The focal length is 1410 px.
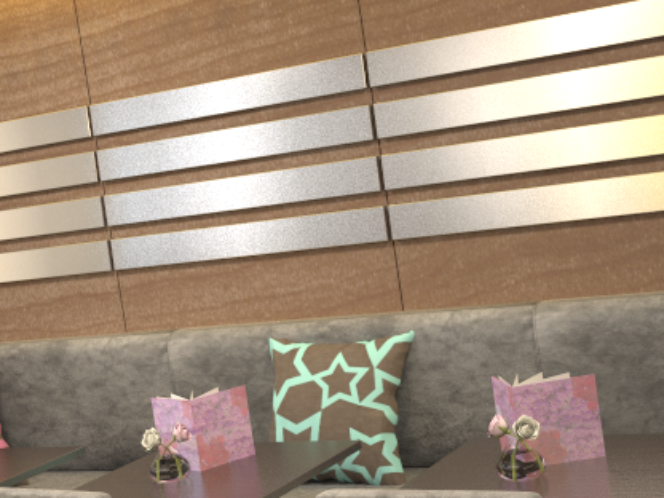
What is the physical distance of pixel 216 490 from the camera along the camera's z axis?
285cm

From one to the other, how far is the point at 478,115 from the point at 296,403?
0.86 m

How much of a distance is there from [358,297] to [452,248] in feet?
1.00

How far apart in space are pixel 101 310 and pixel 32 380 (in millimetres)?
298

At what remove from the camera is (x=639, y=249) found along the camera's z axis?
3.53 m

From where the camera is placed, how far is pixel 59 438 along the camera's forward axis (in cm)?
416

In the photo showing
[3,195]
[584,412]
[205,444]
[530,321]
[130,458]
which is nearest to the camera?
[584,412]

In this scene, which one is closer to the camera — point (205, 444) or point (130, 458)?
point (205, 444)

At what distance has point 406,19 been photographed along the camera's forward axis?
3706 mm

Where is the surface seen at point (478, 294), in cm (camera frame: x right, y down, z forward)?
(37, 12, 372)

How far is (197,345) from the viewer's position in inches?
154

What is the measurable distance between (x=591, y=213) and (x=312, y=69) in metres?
0.83

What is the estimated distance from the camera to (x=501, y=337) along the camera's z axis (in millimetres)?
3521

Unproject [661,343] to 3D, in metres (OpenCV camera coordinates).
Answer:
(0.74, 0.22, 3.36)

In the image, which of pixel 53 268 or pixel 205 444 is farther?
pixel 53 268

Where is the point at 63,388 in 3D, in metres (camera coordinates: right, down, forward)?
(-0.80, 0.42, 4.13)

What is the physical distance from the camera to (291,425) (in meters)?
3.63

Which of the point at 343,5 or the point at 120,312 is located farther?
the point at 120,312

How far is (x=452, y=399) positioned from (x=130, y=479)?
92 centimetres

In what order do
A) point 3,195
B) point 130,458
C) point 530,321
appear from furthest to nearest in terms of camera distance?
point 3,195, point 130,458, point 530,321

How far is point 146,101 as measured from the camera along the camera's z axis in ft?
13.3

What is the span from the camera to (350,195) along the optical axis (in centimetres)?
384

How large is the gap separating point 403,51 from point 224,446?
1196mm
